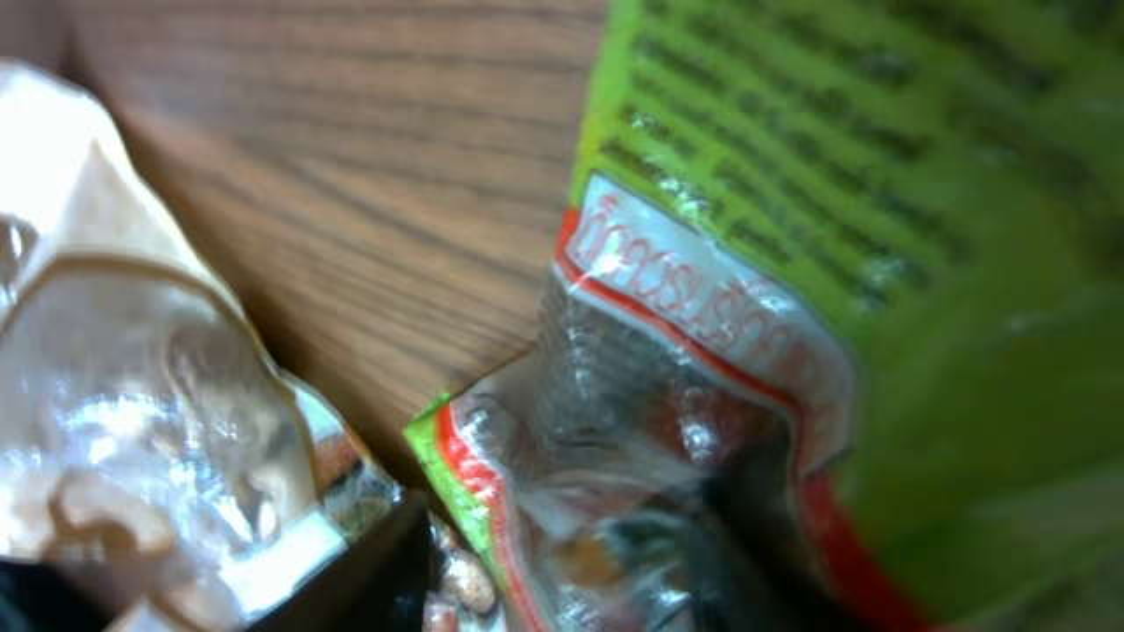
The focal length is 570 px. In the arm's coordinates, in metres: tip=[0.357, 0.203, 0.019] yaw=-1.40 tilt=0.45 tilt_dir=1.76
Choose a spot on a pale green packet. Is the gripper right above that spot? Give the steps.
Pale green packet: at (845, 227)
Going straight down, the gripper lands at: (568, 502)
Offset right in the picture: about 0.034 m
Offset up in the picture: about 0.051 m
Picture right, in the arm's axes = (cos(yaw), sin(yaw)) = (cos(-1.40), sin(-1.40)) = (0.170, -0.985)
Picture up, in the arm's axes = (-sin(yaw), cos(yaw)) = (0.985, 0.170)
Move = offset right * picture right + offset up * picture up = 0.034 * (0.170, -0.985) + 0.051 * (0.985, 0.170) = (0.056, -0.025) m
New position = tip + move = (0.357, 0.203) + (0.056, -0.025) = (0.413, 0.178) m
Distance to move = sqrt(0.056^2 + (-0.025)^2) = 0.061 m
Lined up (within 0.02 m)? 0.061 >= 0.02, so no
